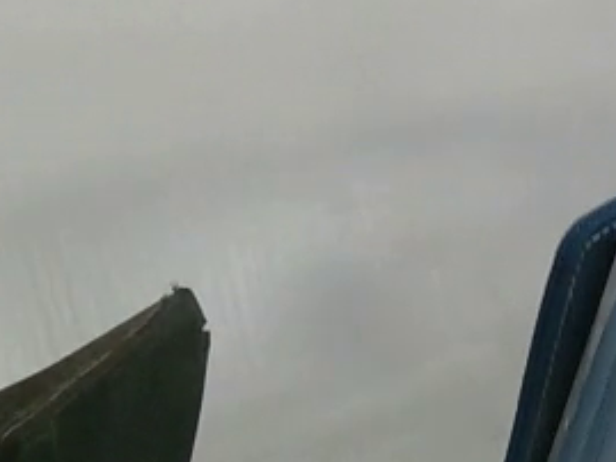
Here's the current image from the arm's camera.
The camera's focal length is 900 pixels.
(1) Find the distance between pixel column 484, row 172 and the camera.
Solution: It's about 40.3 centimetres away.
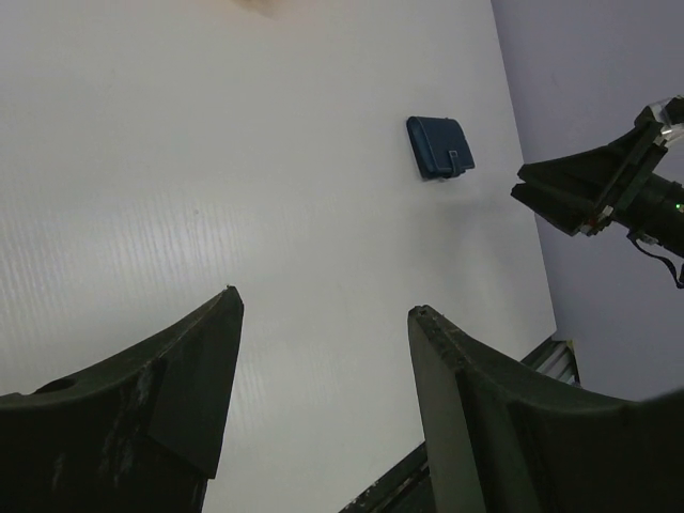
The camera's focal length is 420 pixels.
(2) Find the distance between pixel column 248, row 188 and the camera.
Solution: It's about 32.6 centimetres away.
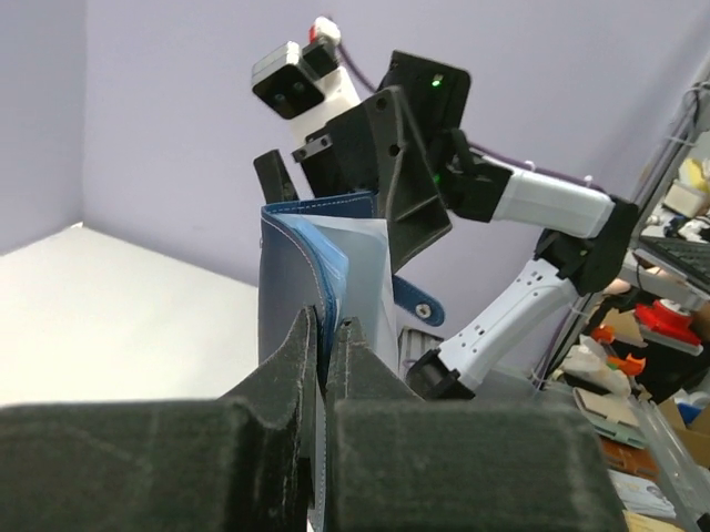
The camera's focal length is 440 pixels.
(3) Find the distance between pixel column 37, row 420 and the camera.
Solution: It's about 3.3 centimetres away.
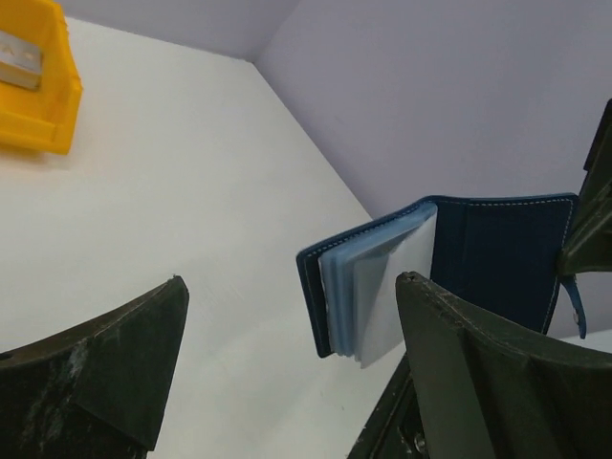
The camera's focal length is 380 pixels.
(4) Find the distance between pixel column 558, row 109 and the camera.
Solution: It's about 66.3 centimetres away.
